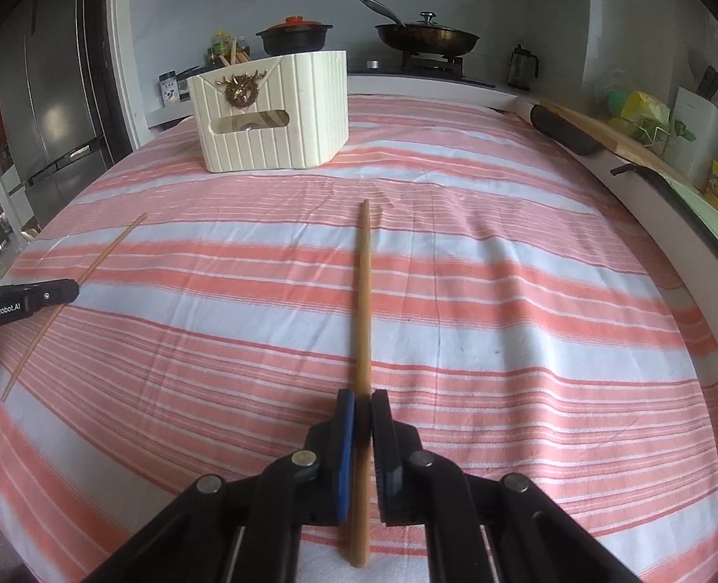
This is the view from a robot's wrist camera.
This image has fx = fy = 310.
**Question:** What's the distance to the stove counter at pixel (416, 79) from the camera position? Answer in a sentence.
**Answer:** The distance from the camera to the stove counter at pixel (416, 79) comes out to 58.7 centimetres.

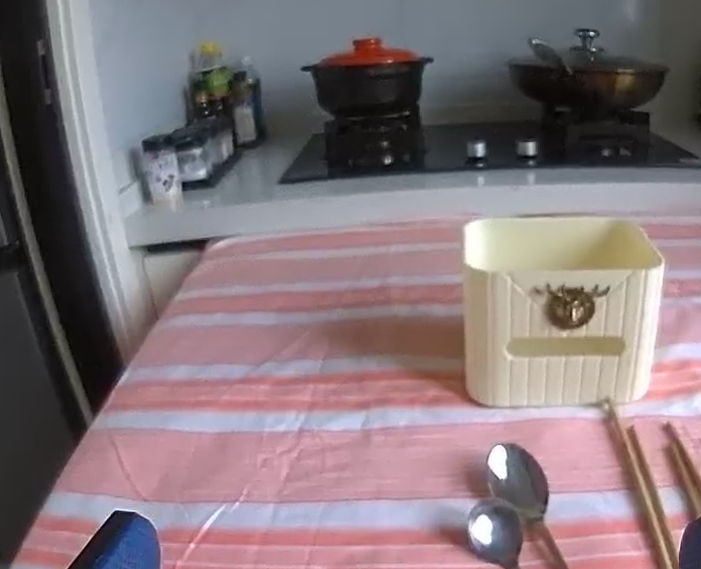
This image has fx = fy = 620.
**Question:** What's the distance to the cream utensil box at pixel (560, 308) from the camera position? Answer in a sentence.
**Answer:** The distance from the camera to the cream utensil box at pixel (560, 308) comes out to 45.4 centimetres.

